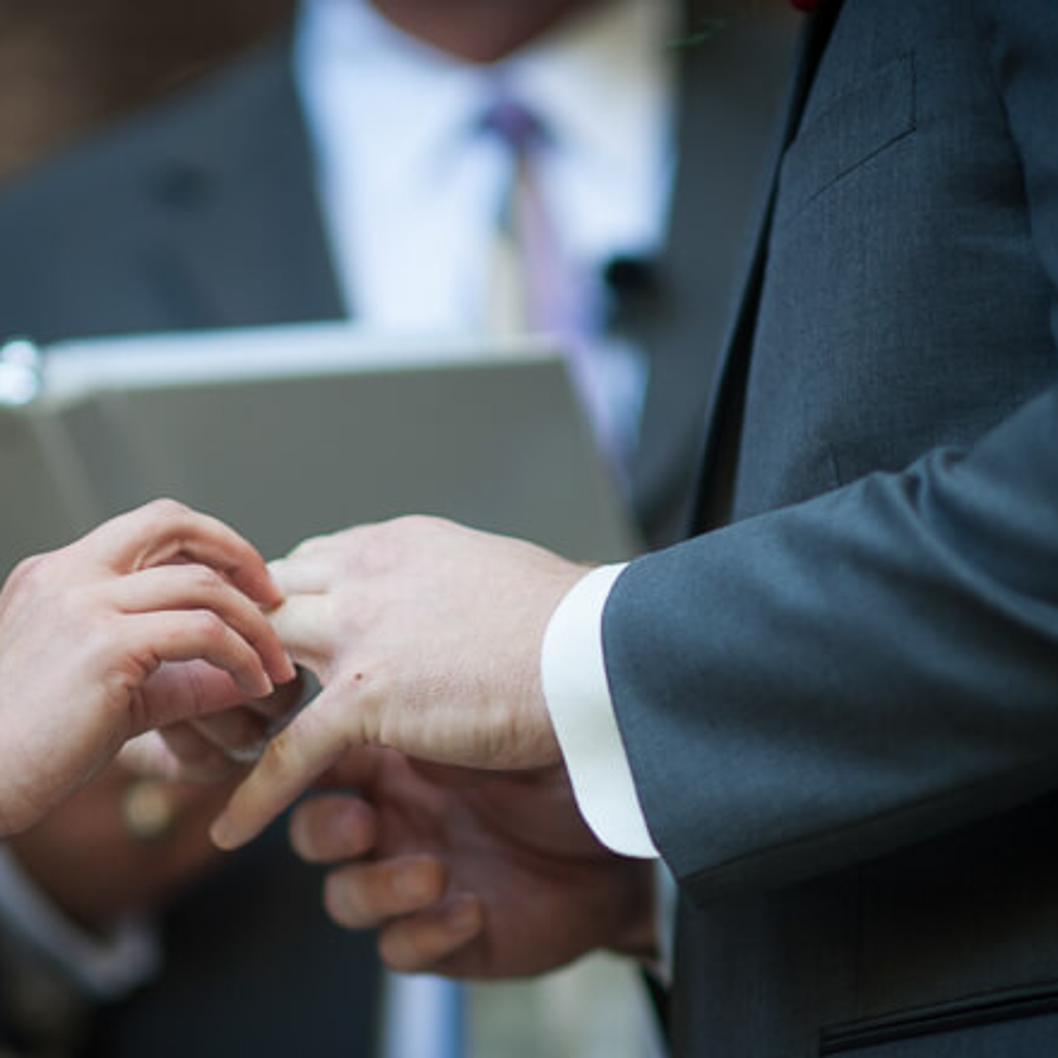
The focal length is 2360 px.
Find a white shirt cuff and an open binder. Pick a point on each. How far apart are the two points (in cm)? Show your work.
White shirt cuff: pixel (592, 717), depth ≈ 81.9 cm
Open binder: pixel (123, 441), depth ≈ 116.5 cm
Offset across the image ≈ 23.0 cm
Depth offset = 116.5 − 81.9 = 34.6 cm
Distance = √(offset across the image² + depth offset²) = √(23.0² + 34.6²) = 41.5 cm
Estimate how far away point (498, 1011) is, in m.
1.37
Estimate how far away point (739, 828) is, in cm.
78.8
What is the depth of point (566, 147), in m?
1.53
